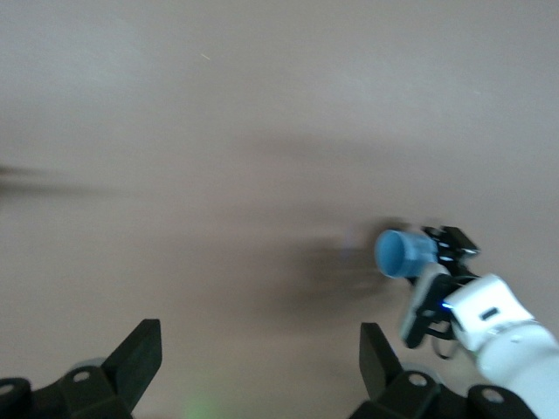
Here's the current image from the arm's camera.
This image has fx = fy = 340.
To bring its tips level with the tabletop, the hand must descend 35.8 cm.
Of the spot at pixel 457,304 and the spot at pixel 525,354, the spot at pixel 525,354 is higher.
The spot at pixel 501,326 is 25.3 cm above the tabletop.
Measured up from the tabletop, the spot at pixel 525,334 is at 27.0 cm.
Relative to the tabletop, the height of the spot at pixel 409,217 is 0.0 cm.
